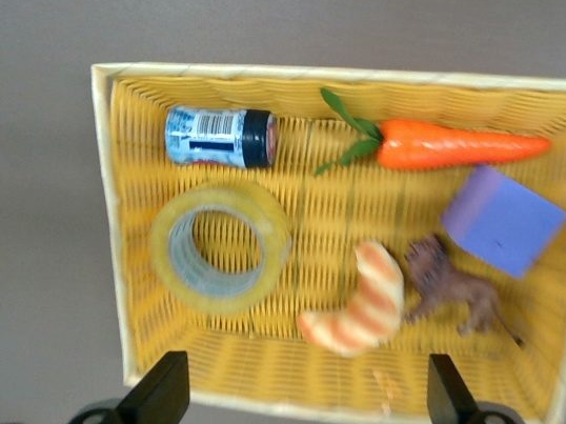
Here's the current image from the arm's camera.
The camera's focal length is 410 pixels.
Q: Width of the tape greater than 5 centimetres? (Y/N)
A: Y
